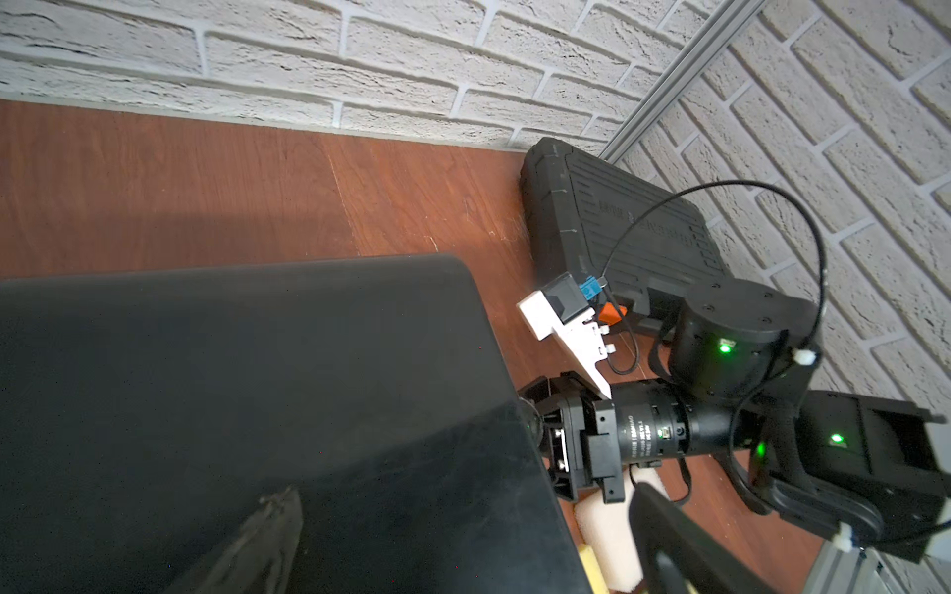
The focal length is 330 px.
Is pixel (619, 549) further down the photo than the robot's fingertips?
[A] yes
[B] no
[A] yes

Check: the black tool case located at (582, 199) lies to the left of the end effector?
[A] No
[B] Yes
[A] No

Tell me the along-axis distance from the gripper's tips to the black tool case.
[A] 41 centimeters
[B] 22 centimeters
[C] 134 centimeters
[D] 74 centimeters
[A] 41 centimeters

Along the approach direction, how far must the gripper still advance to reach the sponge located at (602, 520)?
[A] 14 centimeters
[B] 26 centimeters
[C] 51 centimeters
[A] 14 centimeters

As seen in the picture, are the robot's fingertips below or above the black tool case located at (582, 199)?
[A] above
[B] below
[B] below

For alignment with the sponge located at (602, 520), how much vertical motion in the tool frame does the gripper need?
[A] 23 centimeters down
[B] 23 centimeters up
[A] 23 centimeters down

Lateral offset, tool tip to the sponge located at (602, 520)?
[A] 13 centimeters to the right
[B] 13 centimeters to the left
[A] 13 centimeters to the right

